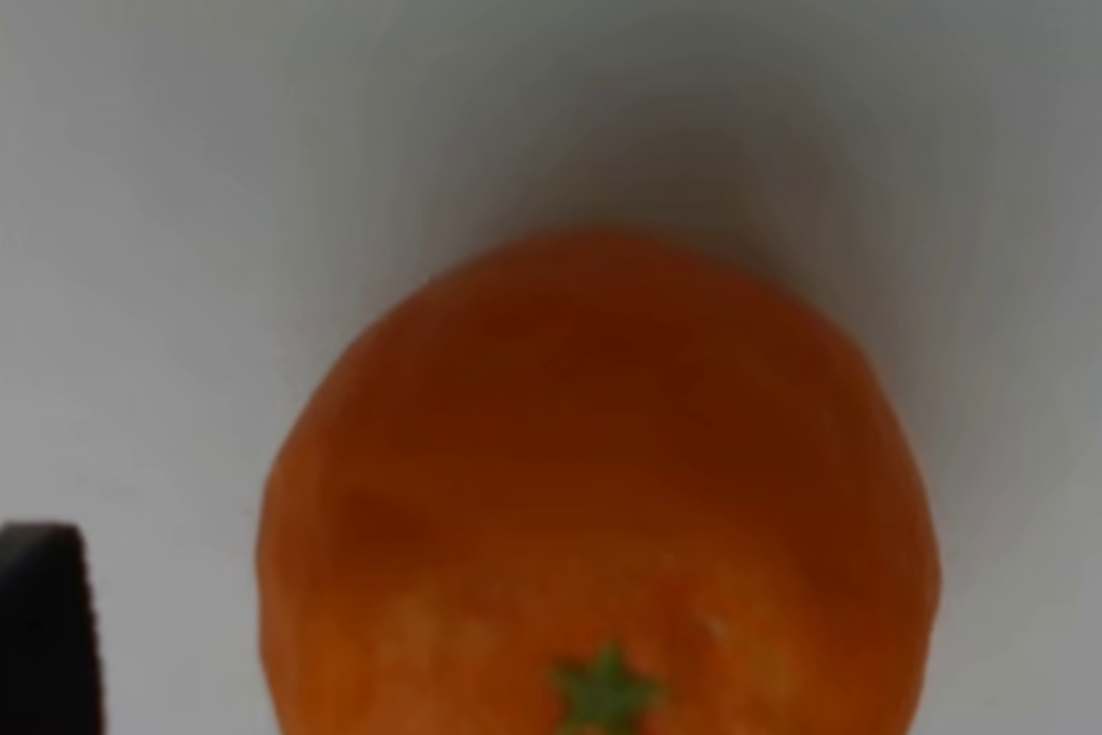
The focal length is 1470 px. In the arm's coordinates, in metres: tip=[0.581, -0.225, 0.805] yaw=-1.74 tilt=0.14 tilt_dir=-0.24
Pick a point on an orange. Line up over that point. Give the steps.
Orange: pixel (713, 623)
Spot straight below the gripper: (607, 266)
Offset right in the image ≈ 0.008 m
Offset up in the image ≈ -0.017 m
Image right, in the arm's axes = (cos(yaw), sin(yaw)) = (cos(-1.74), sin(-1.74)) = (-0.168, -0.986)
Image up, in the arm's axes = (-sin(yaw), cos(yaw)) = (0.986, -0.168)
Move = offset right × image right + offset up × image up = 0.008 × (-0.168, -0.986) + (-0.017) × (0.986, -0.168) = (-0.018, -0.005) m
Target = tip + move = (0.581, -0.225) + (-0.018, -0.005) = (0.563, -0.230) m
Length of the move = √((-0.018)² + (-0.005)²) = 0.019 m
Lined up before moving (within 0.02 m)? 0.019 < 0.02, so yes
